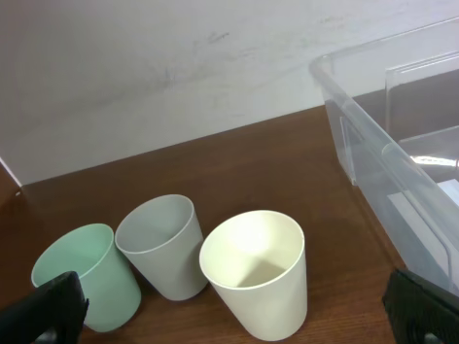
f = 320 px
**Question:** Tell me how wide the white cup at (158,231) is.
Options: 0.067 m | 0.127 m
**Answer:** 0.067 m

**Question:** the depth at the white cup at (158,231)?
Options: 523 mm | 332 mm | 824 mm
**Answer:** 332 mm

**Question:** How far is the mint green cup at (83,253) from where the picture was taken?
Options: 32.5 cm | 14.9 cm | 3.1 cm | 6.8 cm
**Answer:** 32.5 cm

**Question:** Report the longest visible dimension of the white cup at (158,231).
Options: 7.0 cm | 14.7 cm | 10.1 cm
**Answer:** 10.1 cm

